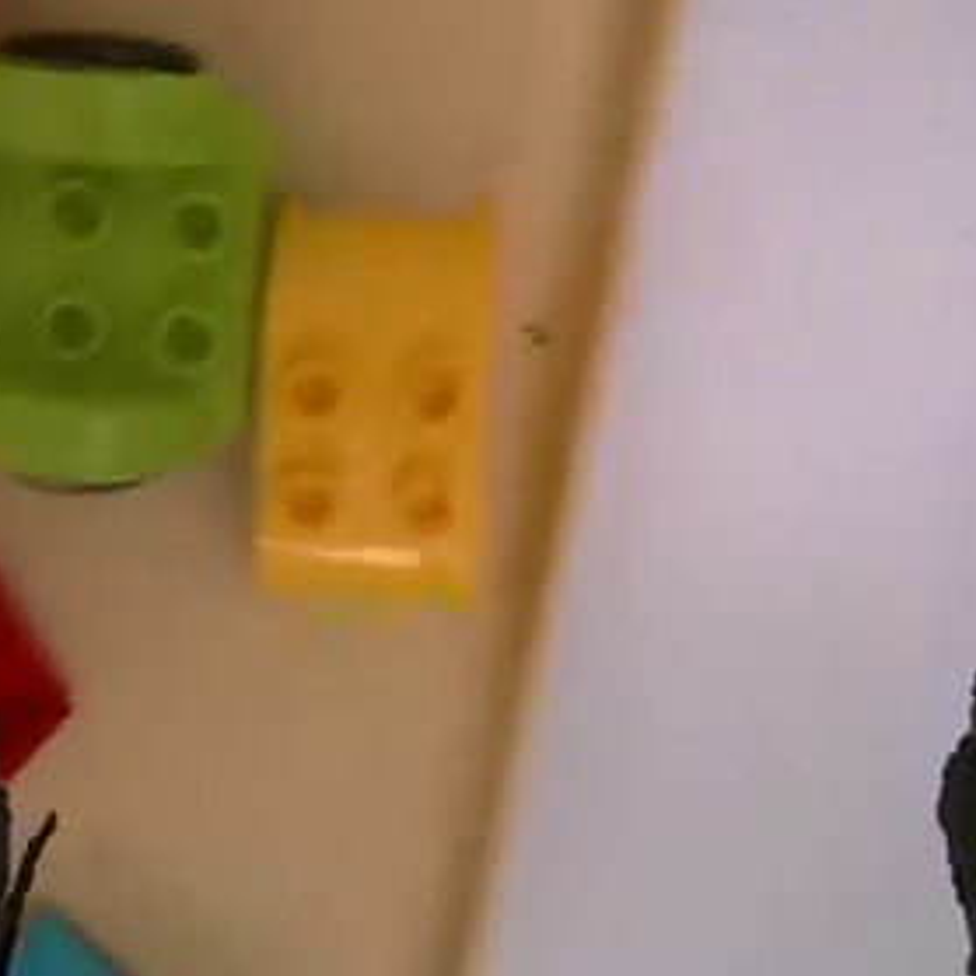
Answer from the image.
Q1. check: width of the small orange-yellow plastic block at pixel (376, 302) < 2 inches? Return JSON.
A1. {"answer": true}

